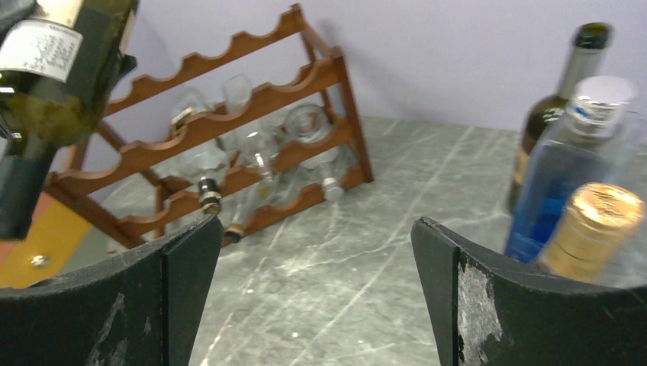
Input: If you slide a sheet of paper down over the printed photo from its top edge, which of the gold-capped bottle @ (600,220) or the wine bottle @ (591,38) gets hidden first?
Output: the wine bottle
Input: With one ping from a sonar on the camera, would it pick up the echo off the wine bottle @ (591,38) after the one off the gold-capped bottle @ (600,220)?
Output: yes
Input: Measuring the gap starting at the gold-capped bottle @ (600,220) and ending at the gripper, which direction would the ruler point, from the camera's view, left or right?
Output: left
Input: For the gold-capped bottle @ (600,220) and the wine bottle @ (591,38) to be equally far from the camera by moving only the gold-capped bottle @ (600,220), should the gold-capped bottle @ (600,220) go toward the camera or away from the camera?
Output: away from the camera
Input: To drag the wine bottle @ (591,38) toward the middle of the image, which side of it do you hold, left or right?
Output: left
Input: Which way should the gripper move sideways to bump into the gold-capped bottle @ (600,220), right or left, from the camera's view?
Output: right
